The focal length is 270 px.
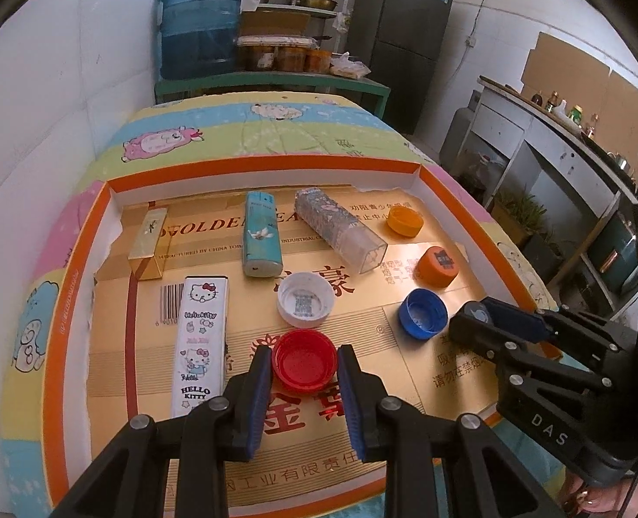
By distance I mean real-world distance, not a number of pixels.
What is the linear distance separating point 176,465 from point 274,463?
0.149 feet

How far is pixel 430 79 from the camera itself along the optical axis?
5.421 ft

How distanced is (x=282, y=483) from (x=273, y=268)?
11.4 centimetres

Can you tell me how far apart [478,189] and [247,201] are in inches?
58.12

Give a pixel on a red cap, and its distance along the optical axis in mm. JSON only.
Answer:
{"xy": [304, 361], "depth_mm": 121}

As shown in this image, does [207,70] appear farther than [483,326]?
Yes

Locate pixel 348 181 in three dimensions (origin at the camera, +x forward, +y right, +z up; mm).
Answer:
(247, 29, 74)

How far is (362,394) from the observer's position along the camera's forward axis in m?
0.080

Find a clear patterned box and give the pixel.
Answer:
(339,228)

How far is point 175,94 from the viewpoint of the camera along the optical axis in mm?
652

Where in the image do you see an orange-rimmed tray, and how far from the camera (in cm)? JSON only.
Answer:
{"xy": [239, 171], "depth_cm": 20.7}

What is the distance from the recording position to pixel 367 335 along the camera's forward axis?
0.145 meters

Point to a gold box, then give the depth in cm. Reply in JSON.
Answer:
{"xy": [148, 245], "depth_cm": 13.5}

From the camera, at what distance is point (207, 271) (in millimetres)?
153

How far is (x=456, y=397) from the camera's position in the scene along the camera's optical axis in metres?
0.126

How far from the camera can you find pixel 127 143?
291 millimetres

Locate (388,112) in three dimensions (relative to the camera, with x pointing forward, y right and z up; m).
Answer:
(1.823, 0.552, 1.160)

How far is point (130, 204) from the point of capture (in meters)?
0.184

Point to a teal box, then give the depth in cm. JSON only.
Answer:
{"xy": [261, 235], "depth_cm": 16.3}

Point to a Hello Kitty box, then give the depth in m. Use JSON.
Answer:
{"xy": [199, 341], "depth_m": 0.112}

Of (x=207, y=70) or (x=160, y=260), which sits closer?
(x=160, y=260)

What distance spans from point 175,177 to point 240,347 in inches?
5.87
